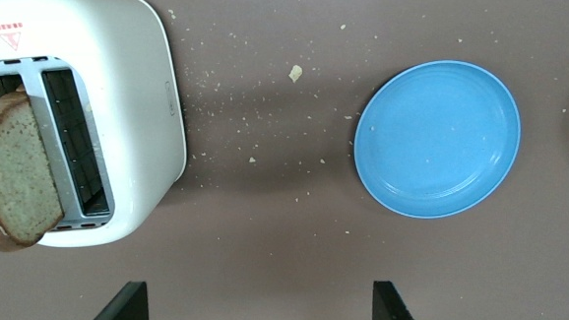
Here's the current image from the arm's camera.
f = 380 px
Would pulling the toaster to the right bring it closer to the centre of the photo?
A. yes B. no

A.

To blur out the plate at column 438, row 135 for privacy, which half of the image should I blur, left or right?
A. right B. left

A.

